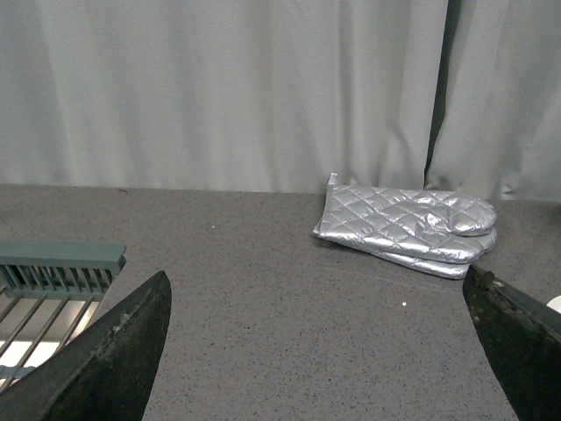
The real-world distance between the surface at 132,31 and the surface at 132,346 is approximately 529 millimetres.
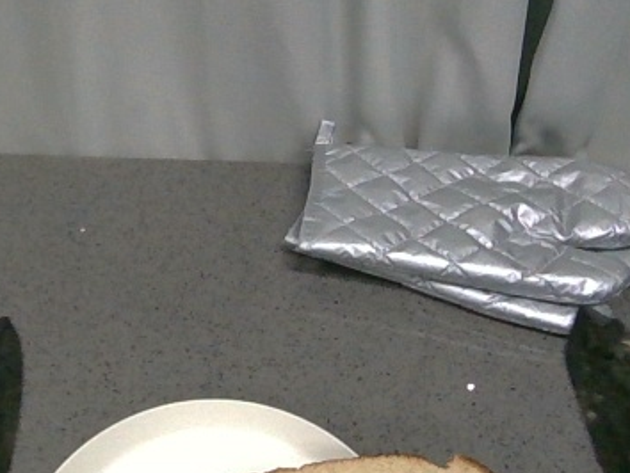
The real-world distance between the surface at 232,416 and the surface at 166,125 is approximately 282 millimetres.
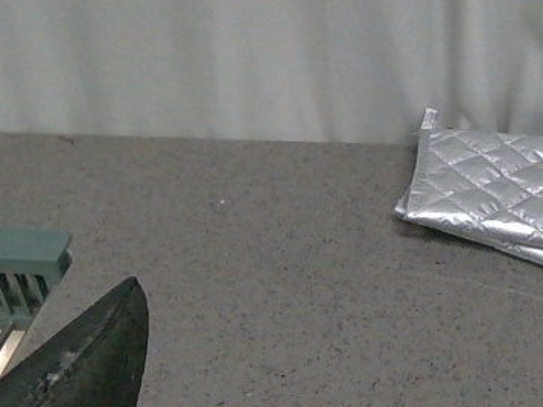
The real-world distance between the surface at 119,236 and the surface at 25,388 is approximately 465 millimetres.
